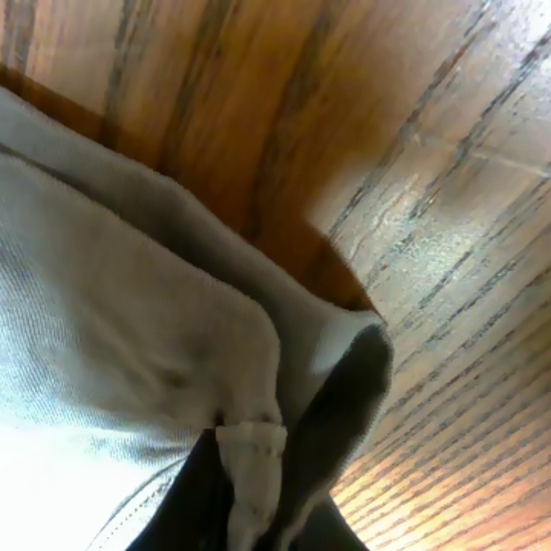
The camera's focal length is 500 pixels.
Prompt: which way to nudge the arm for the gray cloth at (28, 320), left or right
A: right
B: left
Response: B

